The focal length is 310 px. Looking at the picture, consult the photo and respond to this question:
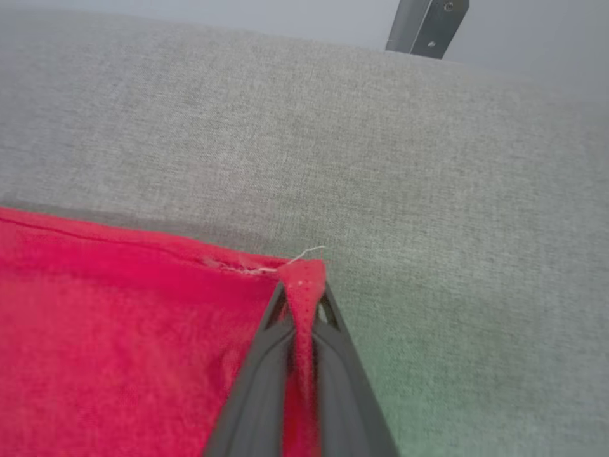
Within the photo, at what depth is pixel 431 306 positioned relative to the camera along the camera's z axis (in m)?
0.157

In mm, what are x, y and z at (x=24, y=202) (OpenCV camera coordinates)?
(-142, -13, 152)

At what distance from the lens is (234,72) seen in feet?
0.663

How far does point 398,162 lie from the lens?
7.33 inches

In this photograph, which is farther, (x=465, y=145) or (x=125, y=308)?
(x=465, y=145)

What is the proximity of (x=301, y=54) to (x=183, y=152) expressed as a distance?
109 millimetres

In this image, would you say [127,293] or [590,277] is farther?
[590,277]

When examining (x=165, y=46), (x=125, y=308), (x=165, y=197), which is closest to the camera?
(x=125, y=308)

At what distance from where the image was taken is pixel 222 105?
0.621 feet

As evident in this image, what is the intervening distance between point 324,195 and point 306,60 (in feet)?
0.345

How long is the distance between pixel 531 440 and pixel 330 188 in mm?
154

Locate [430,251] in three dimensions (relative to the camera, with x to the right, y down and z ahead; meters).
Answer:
(0.067, 0.012, 0.167)

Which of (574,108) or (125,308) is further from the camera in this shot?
(574,108)

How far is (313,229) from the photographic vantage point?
0.536 ft

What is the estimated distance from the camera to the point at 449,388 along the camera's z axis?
146 mm

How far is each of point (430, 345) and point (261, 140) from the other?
14.1cm

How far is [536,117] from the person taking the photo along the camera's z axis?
0.710 ft

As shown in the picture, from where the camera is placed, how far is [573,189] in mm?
196

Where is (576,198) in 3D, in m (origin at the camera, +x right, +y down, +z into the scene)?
(0.171, -0.019, 0.194)

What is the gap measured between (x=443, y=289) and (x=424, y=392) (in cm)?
5.0

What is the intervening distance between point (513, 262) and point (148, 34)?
0.272 meters

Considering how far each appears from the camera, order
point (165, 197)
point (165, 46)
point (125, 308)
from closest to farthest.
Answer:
point (125, 308) → point (165, 197) → point (165, 46)

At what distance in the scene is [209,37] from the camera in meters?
0.213
